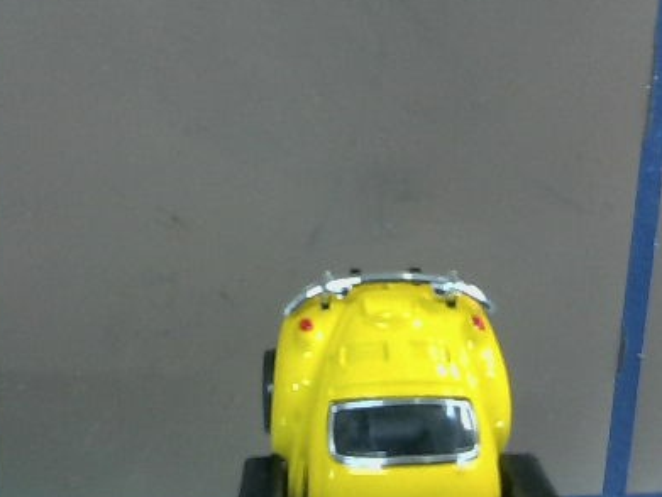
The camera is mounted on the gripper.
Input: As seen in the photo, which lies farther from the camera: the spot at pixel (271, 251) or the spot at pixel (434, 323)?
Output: the spot at pixel (271, 251)
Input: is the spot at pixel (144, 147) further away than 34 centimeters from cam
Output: no
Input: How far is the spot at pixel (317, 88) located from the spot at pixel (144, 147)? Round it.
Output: about 6 centimeters
